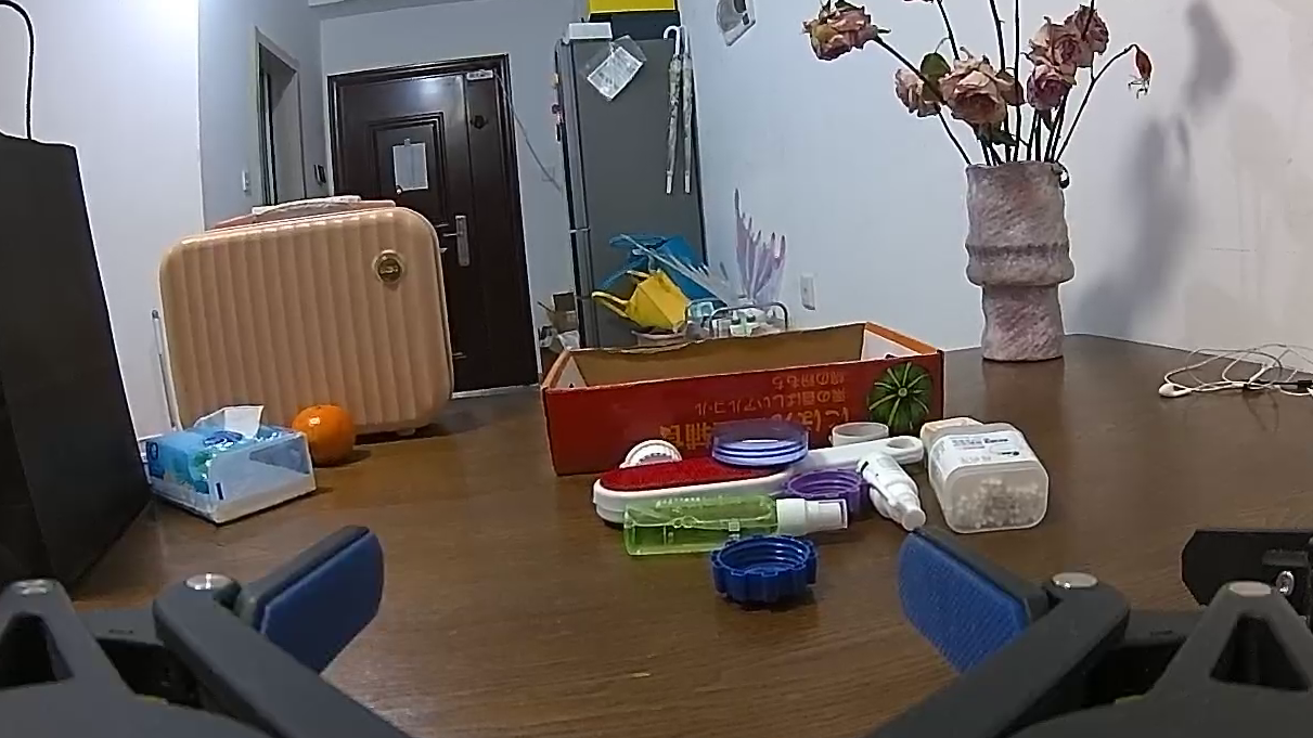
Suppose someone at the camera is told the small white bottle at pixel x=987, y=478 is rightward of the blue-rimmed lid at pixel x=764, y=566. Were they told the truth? yes
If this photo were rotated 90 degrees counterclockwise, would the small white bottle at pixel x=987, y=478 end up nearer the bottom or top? top
